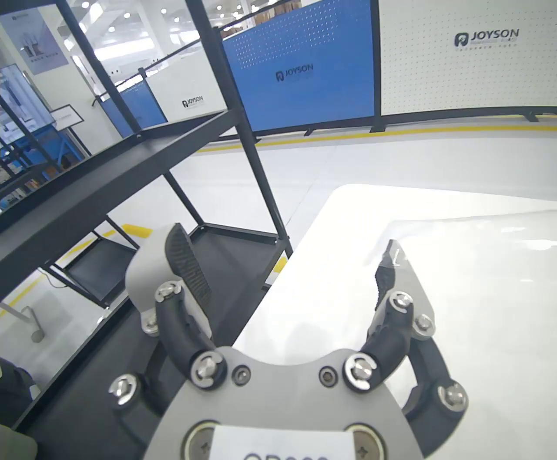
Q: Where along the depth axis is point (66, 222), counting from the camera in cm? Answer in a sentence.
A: The estimated depth of point (66, 222) from the camera is 19.5 cm.
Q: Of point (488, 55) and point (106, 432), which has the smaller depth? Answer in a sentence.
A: Between point (488, 55) and point (106, 432), the one closer to the camera is point (106, 432).
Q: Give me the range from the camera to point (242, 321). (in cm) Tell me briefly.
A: The camera is separated from point (242, 321) by 45.9 cm.
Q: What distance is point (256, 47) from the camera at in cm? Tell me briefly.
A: The depth at point (256, 47) is 189.7 cm.
